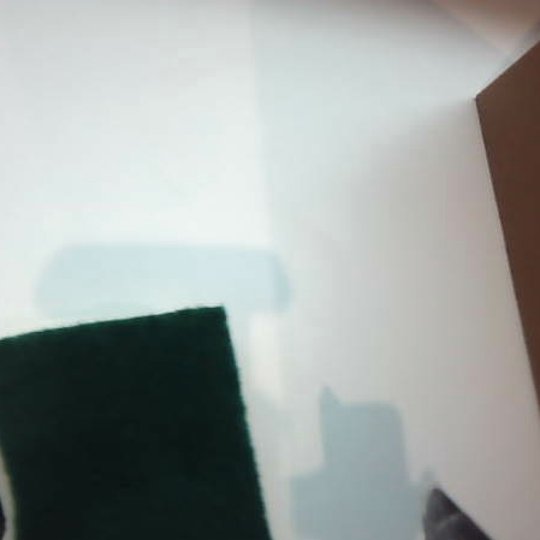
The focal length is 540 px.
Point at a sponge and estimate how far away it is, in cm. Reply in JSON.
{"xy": [119, 423], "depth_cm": 14.9}
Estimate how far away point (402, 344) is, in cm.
22.8
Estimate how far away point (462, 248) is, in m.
0.256
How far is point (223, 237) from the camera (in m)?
0.209
